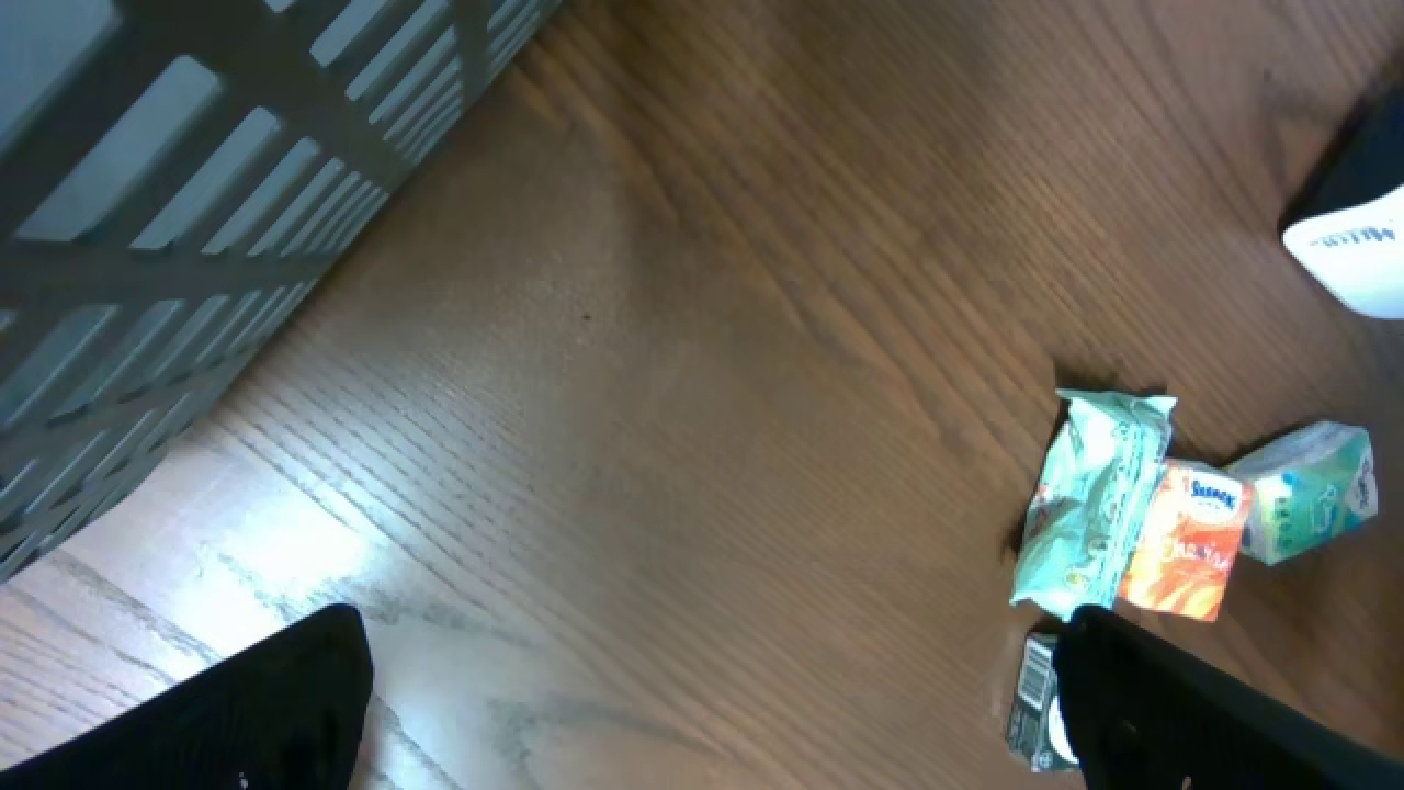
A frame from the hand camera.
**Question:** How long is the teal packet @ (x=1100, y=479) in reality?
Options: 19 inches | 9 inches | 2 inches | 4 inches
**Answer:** 4 inches

